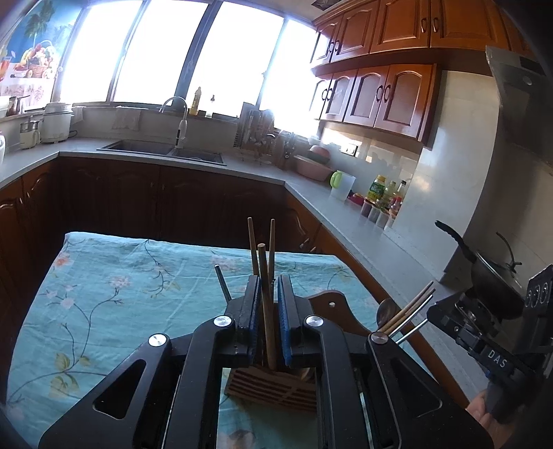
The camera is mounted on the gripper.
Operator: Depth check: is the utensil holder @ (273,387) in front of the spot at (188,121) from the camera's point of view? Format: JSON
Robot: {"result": true}
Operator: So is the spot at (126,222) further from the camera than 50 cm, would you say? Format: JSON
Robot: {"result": true}
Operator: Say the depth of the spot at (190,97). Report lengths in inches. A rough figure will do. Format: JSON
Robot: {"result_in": 55}
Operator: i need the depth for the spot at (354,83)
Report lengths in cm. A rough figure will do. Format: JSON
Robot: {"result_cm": 105}
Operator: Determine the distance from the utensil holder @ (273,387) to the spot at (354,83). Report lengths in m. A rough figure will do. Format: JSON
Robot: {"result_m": 1.50}
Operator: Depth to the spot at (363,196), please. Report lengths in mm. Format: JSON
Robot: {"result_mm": 1323}
